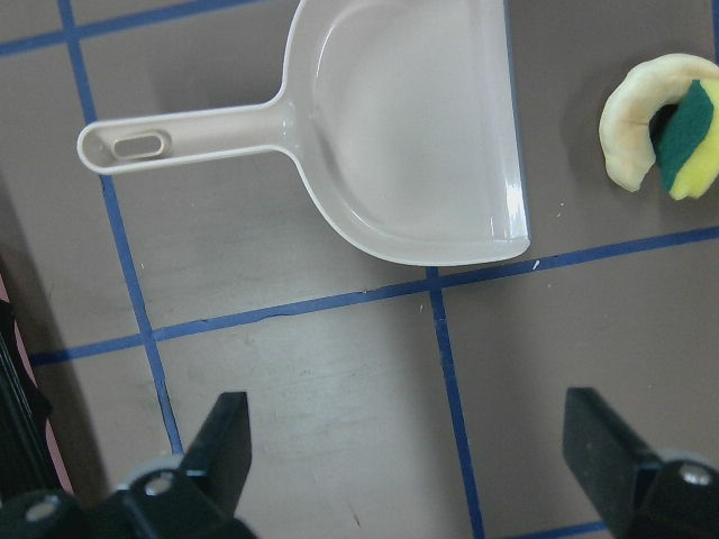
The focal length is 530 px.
Q: Asked which side of the yellow-and-green sponge the dustpan handle is on, which answer would be the truth, right or left?
A: left
Q: From the camera's view, to catch the dustpan handle before it topples sideways into the yellow-and-green sponge, put the support on its right or left side?
A: right
